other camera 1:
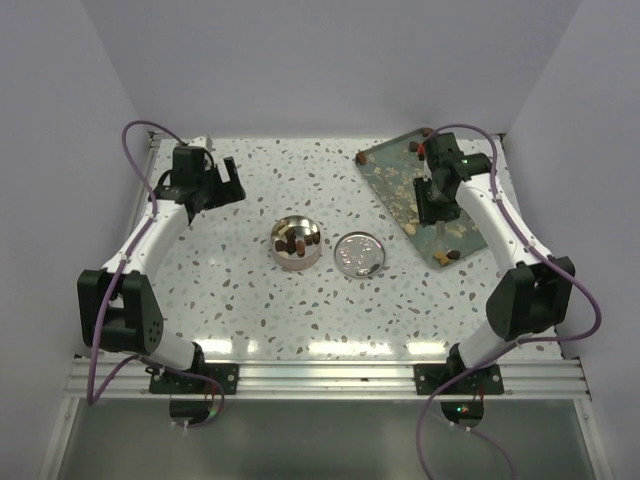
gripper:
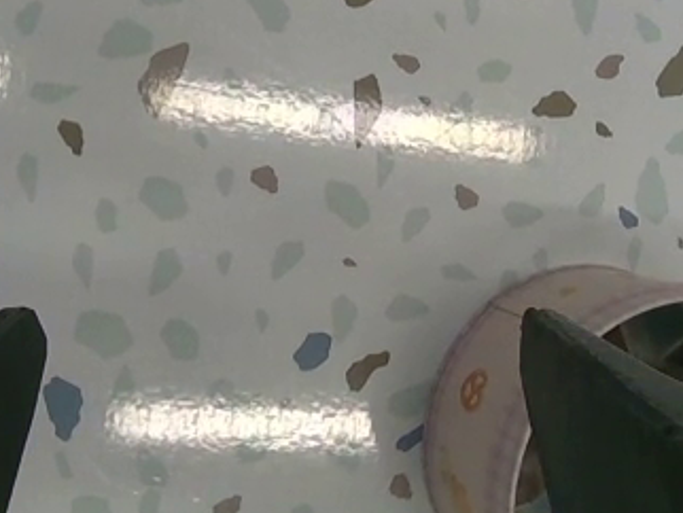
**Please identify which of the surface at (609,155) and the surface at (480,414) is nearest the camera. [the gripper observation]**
The surface at (480,414) is nearer.

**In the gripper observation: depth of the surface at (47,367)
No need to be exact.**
Roughly 28 cm from the viewpoint.

